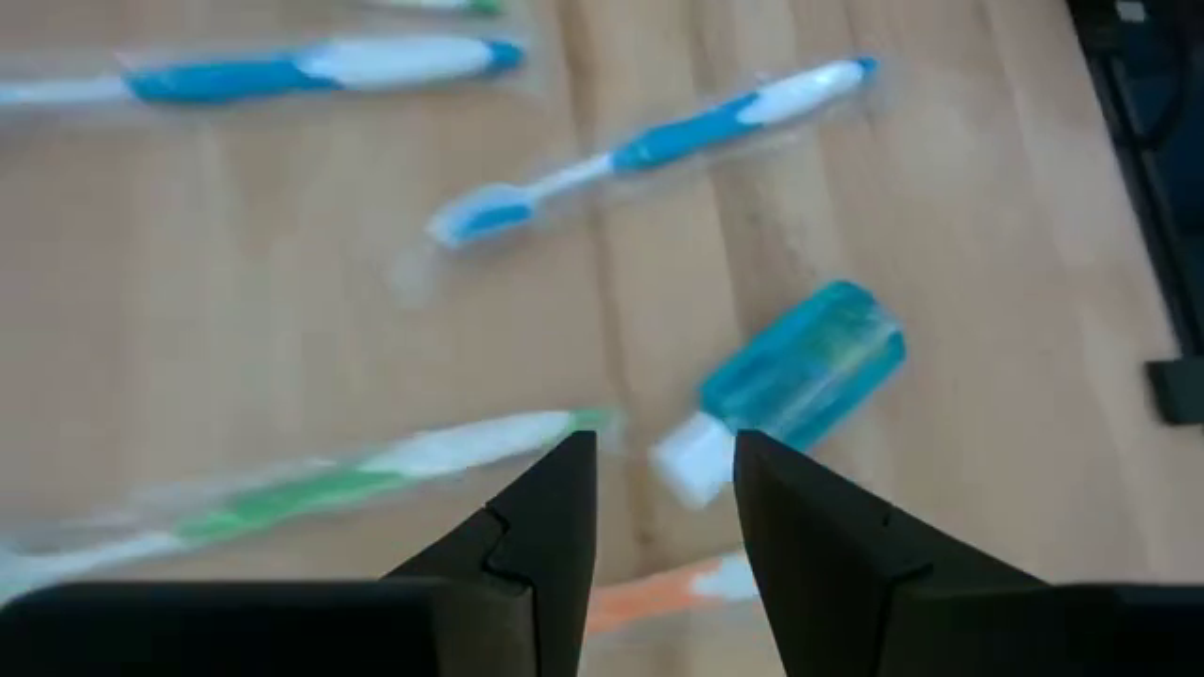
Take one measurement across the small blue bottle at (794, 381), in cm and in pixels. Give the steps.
Actual span ≈ 8.8 cm
Edge pixels: (674, 487), (880, 306)
Span in the image = √((880 - 674)² + (487 - 306)²) = 274 px
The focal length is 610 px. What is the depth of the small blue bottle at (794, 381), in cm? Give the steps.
Distance from the camera = focal length × actual span / span in the image = 610 × 8.8 / 274 = 19.6 cm
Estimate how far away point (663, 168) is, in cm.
21.2
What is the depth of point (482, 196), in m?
0.188
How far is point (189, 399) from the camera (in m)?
0.170
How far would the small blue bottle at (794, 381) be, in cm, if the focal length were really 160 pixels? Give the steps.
Distance from the camera = focal length × actual span / span in the image = 160 × 8.8 / 274 = 5.1 cm
